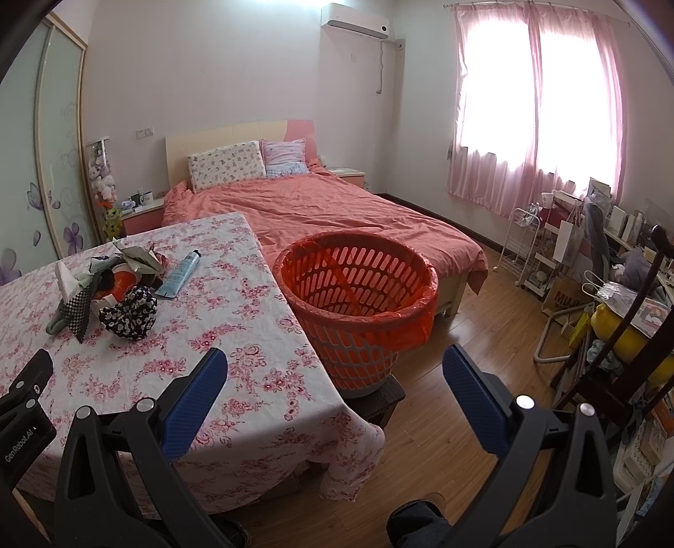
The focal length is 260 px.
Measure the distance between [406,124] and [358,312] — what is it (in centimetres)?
292.4

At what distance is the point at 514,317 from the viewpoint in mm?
1385

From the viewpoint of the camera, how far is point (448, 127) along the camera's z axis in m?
2.251

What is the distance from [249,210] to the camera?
4.855 ft

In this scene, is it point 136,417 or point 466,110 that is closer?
point 136,417

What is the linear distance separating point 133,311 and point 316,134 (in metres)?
2.766

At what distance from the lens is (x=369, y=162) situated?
3.032m

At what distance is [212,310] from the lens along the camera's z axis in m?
0.312

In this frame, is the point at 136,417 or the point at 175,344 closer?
the point at 136,417

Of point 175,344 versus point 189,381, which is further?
point 175,344

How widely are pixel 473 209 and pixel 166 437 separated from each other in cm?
279.8

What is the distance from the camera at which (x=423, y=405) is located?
2.992 ft

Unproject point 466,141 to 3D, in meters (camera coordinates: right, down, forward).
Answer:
(1.294, -1.334, 2.097)

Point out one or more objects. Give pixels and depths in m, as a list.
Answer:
- salmon cover (329,211): 1.456 m
- red liner (358,295): 0.605 m

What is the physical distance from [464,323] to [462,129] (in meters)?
1.964

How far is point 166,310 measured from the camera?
30.2 cm

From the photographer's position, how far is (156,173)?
6.041 ft

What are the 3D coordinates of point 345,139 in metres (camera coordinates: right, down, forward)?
(0.104, -1.571, 2.716)
